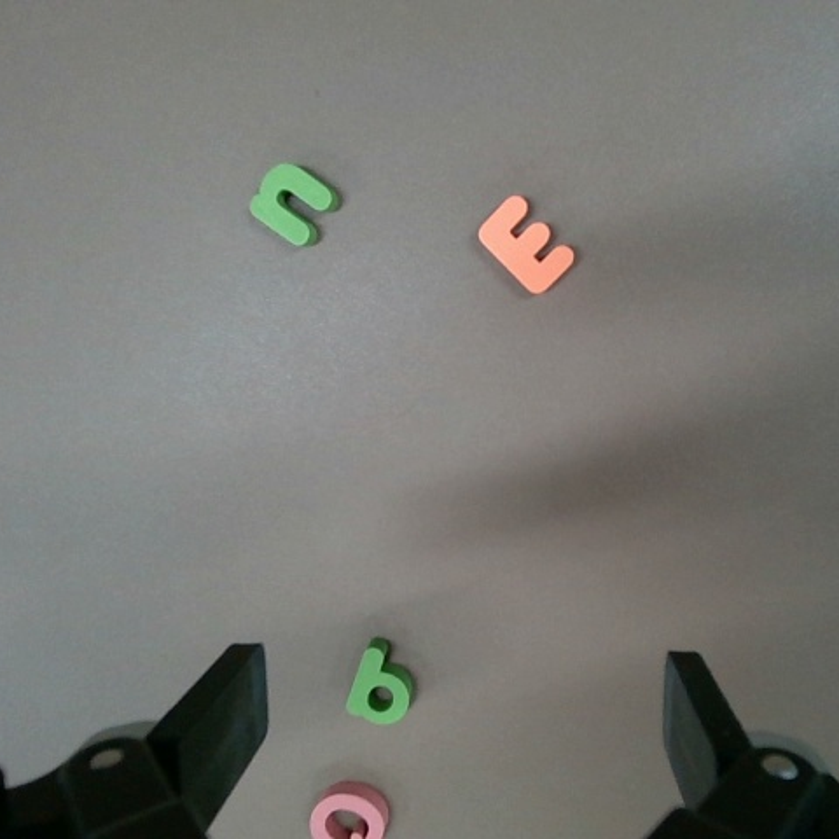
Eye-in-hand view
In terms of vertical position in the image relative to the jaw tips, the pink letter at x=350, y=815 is further down.
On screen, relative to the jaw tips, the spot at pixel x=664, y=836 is lower.
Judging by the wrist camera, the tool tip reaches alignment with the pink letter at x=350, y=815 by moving down.
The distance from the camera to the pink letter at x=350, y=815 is 0.294 meters.
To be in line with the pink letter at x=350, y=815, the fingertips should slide 0.059 meters to the left.
